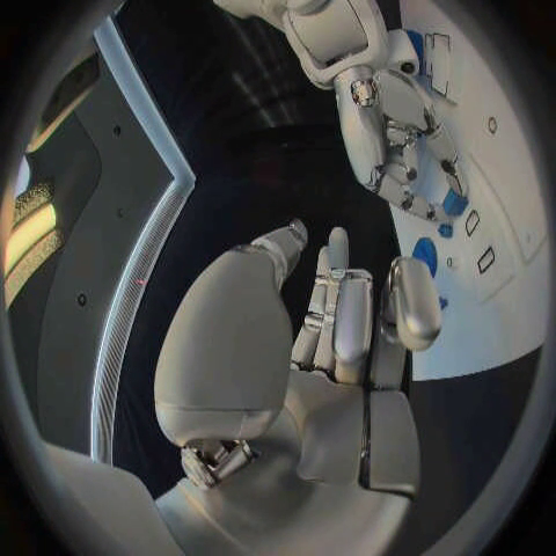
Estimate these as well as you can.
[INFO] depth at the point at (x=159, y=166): 117.8 cm
